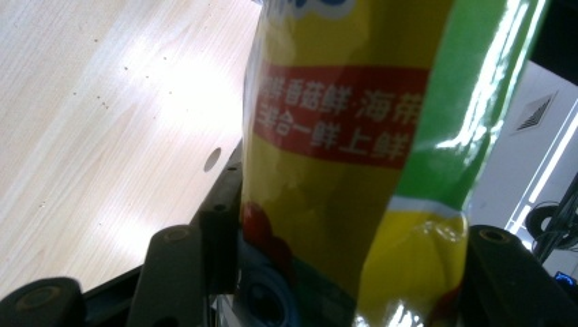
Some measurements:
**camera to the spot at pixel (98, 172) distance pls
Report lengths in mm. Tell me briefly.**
Roughly 263 millimeters from the viewpoint.

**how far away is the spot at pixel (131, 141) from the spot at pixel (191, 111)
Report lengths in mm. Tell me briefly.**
Around 92 millimeters, point to point.

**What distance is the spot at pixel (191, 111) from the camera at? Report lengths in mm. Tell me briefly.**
Roughly 357 millimeters from the viewpoint.

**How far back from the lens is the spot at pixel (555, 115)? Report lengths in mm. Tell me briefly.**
Somewhere near 3387 millimeters.

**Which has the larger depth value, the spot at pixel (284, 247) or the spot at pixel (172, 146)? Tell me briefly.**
The spot at pixel (172, 146) is deeper.

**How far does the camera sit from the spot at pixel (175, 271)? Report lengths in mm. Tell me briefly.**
Around 59 millimeters.

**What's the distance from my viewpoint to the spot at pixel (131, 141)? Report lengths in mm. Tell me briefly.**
Roughly 282 millimeters.

